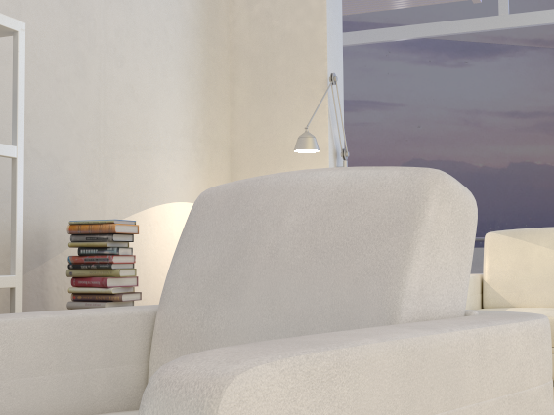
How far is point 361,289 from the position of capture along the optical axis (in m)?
1.49

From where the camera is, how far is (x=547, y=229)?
5270mm

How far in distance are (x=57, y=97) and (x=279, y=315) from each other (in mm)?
2832

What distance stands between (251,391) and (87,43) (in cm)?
370

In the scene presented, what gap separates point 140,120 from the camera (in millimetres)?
4822

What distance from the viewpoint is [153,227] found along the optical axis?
4.93 meters

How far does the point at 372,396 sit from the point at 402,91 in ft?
40.0

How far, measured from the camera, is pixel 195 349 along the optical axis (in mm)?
1700

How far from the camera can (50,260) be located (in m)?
4.02

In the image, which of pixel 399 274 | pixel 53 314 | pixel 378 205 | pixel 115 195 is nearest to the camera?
pixel 399 274

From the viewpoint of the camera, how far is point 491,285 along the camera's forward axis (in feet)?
17.2

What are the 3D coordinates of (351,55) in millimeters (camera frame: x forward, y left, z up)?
(12780, -1094, 2250)

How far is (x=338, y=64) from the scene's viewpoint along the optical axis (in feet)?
19.5

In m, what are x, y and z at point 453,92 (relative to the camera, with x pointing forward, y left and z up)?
(13.29, -2.70, 1.76)

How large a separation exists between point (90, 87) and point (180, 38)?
1.09 metres

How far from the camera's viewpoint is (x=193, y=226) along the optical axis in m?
1.86

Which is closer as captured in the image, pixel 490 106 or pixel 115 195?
pixel 115 195

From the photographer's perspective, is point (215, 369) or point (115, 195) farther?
point (115, 195)

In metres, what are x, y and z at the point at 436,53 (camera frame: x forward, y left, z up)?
(13.23, -2.43, 2.35)

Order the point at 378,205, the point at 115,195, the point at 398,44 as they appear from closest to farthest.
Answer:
the point at 378,205
the point at 115,195
the point at 398,44

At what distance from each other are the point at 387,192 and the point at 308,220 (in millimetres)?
167

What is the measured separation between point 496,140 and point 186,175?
9.11 meters

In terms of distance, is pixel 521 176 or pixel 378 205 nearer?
pixel 378 205
